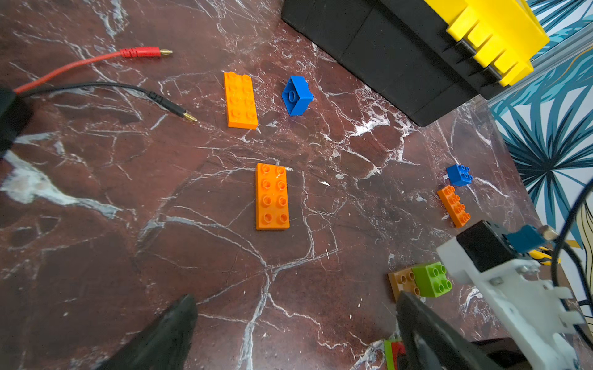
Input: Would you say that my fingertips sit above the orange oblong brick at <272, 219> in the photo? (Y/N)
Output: N
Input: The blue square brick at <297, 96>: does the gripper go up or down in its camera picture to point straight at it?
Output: up
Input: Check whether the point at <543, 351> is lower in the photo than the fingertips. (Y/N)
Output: Y
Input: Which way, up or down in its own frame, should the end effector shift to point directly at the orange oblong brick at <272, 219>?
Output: down
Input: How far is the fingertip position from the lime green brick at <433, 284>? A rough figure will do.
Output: roughly 222 millimetres
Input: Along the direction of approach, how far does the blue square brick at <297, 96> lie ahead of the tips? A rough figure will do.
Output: roughly 211 millimetres
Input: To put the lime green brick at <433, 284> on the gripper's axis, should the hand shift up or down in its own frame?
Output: down
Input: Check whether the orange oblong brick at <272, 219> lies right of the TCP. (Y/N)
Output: N
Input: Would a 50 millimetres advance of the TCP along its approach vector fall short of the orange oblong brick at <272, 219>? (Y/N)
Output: Y
